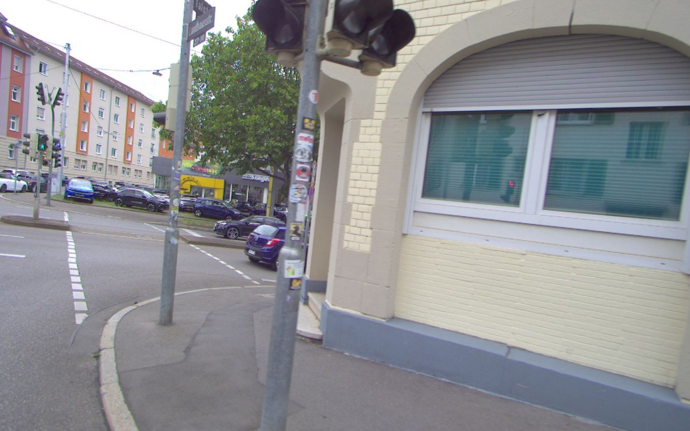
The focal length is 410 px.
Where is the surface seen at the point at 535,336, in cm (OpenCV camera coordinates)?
(167, 103, 362)

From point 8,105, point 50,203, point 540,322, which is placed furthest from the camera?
point 8,105

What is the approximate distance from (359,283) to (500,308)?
1.37 meters

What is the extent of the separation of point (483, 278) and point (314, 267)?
2.61m

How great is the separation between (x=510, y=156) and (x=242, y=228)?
19979mm

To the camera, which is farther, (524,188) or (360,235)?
(360,235)

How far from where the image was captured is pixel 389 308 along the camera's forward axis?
4.16 metres

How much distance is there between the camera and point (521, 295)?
3.69 metres

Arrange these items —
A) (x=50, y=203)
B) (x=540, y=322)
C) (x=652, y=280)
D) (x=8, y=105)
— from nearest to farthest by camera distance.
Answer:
(x=652, y=280)
(x=540, y=322)
(x=50, y=203)
(x=8, y=105)

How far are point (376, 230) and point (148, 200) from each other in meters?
31.4

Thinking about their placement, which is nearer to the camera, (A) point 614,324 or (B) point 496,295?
(A) point 614,324

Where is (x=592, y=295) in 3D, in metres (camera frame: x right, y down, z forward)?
(2.04, 0.64, 3.43)

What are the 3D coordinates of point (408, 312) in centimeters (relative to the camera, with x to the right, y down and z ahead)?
(64, 96, 417)

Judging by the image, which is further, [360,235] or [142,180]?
[142,180]

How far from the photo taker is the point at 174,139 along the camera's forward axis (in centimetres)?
498

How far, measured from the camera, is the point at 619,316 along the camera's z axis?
3333 mm

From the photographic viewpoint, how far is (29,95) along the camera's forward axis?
4922cm

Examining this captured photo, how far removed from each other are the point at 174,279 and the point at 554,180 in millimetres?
4272

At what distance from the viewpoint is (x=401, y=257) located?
4.26 m

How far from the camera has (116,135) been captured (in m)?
67.0

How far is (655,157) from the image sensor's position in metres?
3.31

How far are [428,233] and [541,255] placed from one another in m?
1.03

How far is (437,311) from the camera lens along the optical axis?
4.03 meters
